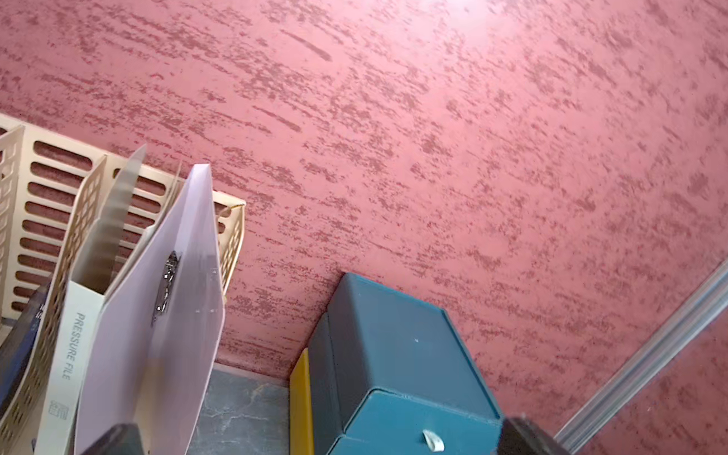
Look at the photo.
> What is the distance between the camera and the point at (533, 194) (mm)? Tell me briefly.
Roughly 599 mm.
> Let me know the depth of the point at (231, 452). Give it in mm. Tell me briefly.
The depth is 484 mm.
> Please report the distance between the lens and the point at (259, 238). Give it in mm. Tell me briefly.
That's 530 mm.
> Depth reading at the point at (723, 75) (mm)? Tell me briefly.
Its depth is about 578 mm.
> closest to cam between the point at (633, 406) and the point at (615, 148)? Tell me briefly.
The point at (615, 148) is in front.
